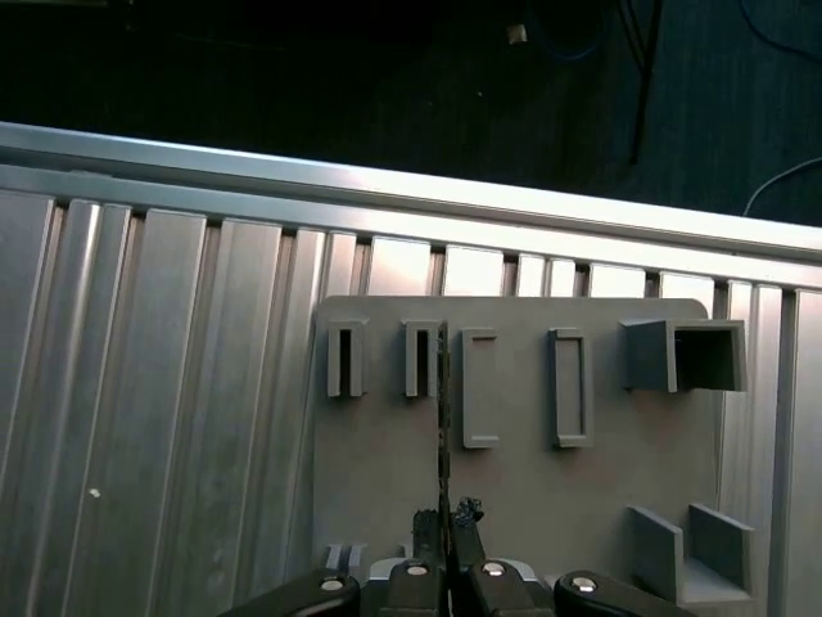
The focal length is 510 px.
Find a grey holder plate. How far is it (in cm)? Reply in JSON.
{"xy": [558, 446], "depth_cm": 25.9}
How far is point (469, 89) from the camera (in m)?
1.123
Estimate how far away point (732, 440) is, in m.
0.271
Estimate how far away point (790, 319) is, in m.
0.282
